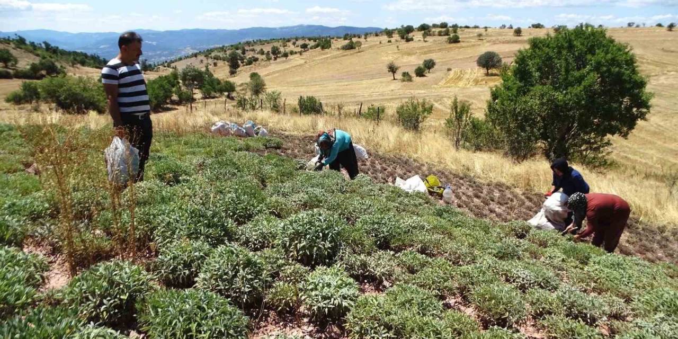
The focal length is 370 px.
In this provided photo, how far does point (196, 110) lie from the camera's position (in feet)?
56.2

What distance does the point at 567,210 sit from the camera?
19.3 feet

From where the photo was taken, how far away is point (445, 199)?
24.2ft

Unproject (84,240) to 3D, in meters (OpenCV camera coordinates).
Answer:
(-2.11, 0.59, 3.10)

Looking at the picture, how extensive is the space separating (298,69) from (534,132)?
2108 inches

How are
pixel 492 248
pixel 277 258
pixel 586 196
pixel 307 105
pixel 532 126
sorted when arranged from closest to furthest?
1. pixel 277 258
2. pixel 492 248
3. pixel 586 196
4. pixel 532 126
5. pixel 307 105

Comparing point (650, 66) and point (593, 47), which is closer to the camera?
point (593, 47)

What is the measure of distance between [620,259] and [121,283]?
16.8 ft

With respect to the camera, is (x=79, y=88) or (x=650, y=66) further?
(x=650, y=66)

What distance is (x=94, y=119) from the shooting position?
11484 millimetres

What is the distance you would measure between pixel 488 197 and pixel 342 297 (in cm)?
593

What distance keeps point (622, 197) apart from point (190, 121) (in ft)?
41.9

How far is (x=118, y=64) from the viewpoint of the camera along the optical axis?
449 centimetres

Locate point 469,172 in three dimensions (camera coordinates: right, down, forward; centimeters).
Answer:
(346, 8, 991)

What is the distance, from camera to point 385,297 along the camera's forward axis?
120 inches

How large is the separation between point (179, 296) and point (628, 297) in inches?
162

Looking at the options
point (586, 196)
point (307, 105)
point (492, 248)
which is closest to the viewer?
point (492, 248)

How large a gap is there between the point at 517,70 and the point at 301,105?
416 inches

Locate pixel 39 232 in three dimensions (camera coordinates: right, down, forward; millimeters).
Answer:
(-2781, 583, 3469)

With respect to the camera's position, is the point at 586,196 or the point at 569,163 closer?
the point at 586,196

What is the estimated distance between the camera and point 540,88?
14.6m

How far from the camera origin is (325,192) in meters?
5.42

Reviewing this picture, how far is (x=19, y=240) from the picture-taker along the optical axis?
332cm
